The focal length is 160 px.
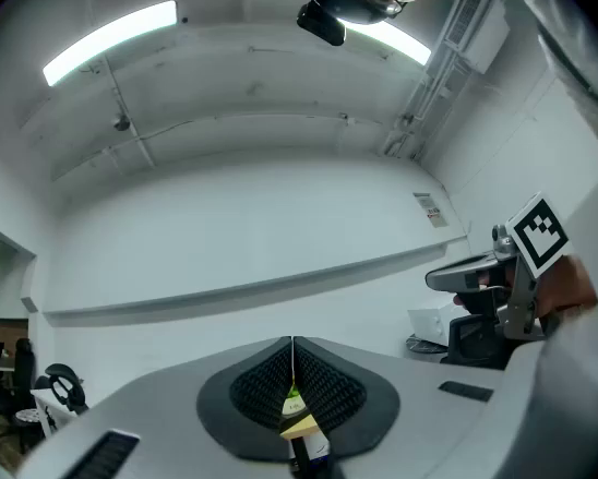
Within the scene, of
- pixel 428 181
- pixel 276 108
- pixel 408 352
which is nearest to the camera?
pixel 408 352

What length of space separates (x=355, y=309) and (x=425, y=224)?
4.375ft

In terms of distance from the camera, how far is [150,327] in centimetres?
91.4

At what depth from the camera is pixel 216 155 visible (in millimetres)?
1706

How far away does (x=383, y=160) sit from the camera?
2.146m

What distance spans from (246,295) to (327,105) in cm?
211.4

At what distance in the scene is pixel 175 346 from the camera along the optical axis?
2.949 ft

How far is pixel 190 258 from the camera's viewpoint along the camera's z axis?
110.2 centimetres

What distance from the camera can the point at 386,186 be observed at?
185.8 cm

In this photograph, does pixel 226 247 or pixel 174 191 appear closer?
pixel 226 247

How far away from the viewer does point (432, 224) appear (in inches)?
67.46

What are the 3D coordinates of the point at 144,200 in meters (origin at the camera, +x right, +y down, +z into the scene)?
(-1.577, -0.444, 1.291)

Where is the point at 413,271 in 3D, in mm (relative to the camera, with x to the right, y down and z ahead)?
(1207, 313, 1523)

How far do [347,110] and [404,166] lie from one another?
49.10 inches

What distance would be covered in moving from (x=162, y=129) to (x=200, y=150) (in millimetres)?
496

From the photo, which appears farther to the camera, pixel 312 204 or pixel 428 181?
pixel 428 181

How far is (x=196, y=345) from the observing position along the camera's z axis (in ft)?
3.091

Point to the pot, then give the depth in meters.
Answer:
(295,407), 0.520 meters
